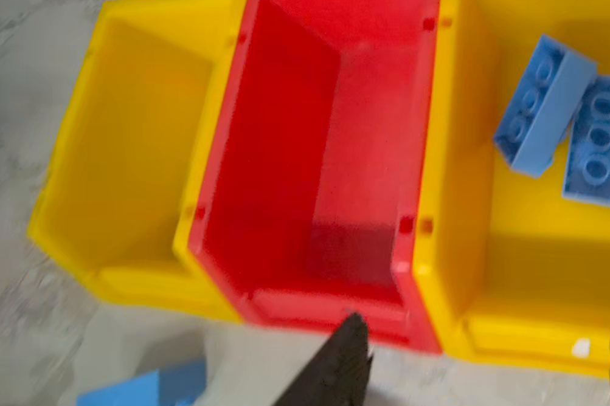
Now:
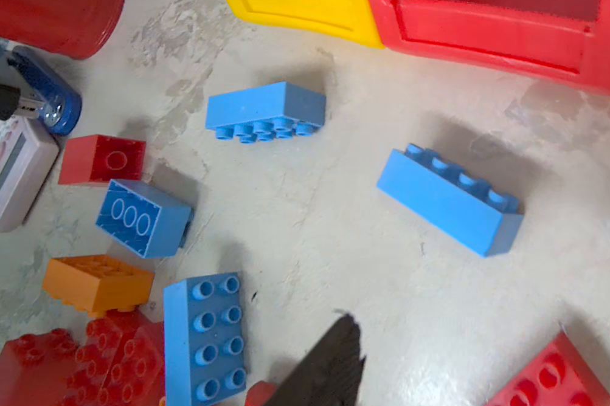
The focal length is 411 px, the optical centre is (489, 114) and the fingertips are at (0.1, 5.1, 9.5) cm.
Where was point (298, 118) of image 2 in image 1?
[175, 398]
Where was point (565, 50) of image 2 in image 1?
[396, 327]
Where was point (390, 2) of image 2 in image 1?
[247, 299]
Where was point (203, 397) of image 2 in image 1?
out of view
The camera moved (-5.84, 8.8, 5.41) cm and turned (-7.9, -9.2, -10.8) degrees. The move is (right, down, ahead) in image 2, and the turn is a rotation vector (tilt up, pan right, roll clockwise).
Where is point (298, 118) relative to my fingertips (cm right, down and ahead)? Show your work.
Same point in image 1: (175, 398)
Lens distortion: small, but non-square pixels can throw off triangulation
Depth by eye ~ 24.3 cm
Right of the camera = (x - centre x) * depth / focal length = (298 - 489) * 24.3 / 411 = -11.3 cm
Down from the camera = (y - centre y) * depth / focal length = (118 - 114) * 24.3 / 411 = 0.2 cm
From the fingertips = (right, down, depth) - fingertips = (-11.3, 0.2, 24.3) - (0.1, 5.1, 9.5) = (-11.4, -4.9, 14.8) cm
Would the fingertips close on that exact spot? no
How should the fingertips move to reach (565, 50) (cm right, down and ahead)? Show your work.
Same point in image 1: (396, 327)
Lens distortion: small, but non-square pixels can throw off triangulation
Depth by eye ~ 17.0 cm
Right of the camera ~ 3.2 cm
Down from the camera ~ -2.5 cm
From the fingertips = (right, down, depth) - fingertips = (3.2, -2.5, 17.0) - (0.1, 5.1, 9.5) = (3.1, -7.6, 7.5) cm
Would the fingertips close on that exact spot? no
